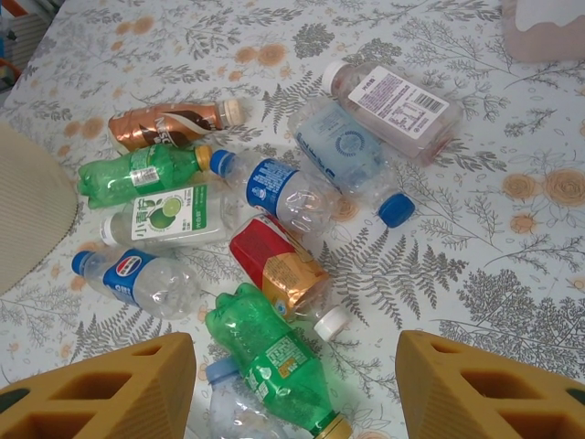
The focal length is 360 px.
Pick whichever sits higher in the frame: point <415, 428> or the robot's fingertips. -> The robot's fingertips are higher in the frame.
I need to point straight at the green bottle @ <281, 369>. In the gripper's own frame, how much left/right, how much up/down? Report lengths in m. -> Shift 0.011 m left and 0.167 m down.
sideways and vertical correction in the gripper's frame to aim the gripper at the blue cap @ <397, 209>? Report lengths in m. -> Go 0.096 m right and 0.069 m down.
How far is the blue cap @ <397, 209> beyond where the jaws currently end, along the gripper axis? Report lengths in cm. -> Around 23.5 cm to go.
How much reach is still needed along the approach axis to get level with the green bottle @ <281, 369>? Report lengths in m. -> Roughly 0.138 m ahead of the tips.
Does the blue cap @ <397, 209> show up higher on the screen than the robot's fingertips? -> Yes.
